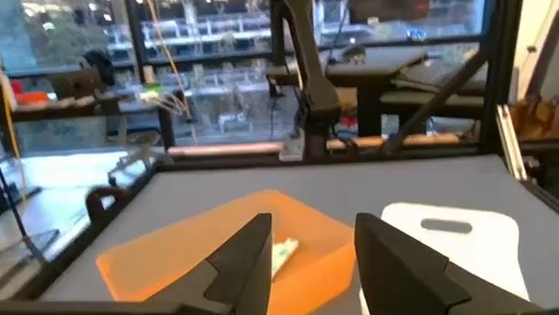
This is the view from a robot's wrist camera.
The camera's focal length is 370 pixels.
What distance is pixel (338, 237) from the camera at? Round it. Don't use digits.
Answer:
Forty-five centimetres
Of pixel (493, 188) and pixel (382, 83), which sits deeper in the scene?
Answer:
Pixel (382, 83)
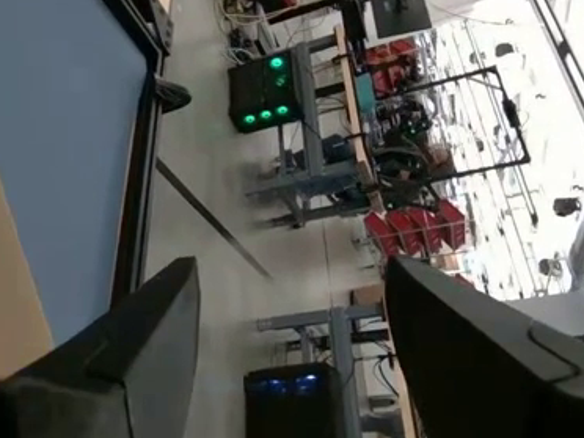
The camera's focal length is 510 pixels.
What distance is pixel (264, 88) from the camera at? Round it. Don't use digits.
Answer:
Three hundred sixty-two centimetres
Of pixel (278, 316) and pixel (467, 198), which sits deeper in the scene?
Answer:
Pixel (467, 198)
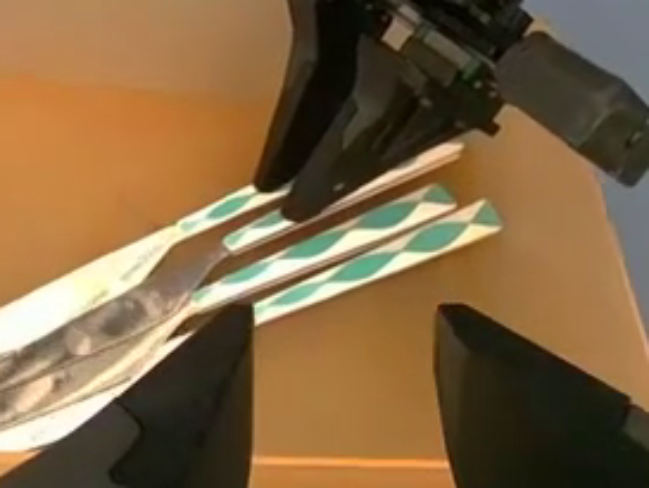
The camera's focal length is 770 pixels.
What distance is pixel (402, 332) from the camera at? Round it. Don't use digits.
Answer:
Thirty-one centimetres
Of pixel (105, 422) and pixel (77, 70), which sits deeper in the scene?
Answer:
Pixel (77, 70)
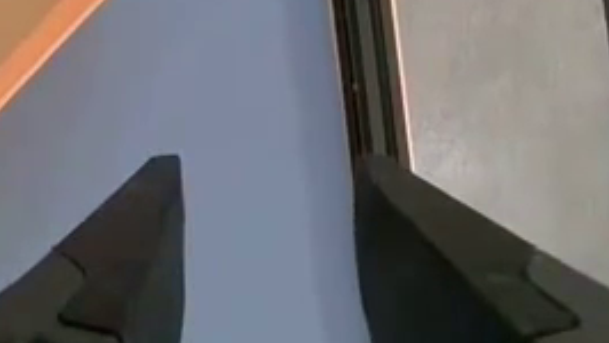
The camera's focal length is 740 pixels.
What distance is pixel (172, 51) from the camera at? Round it. Don't use digits.
Answer:
Thirty-two centimetres
Of pixel (530, 12) and pixel (76, 216), which sits deeper in the scene?
Answer:
Pixel (530, 12)
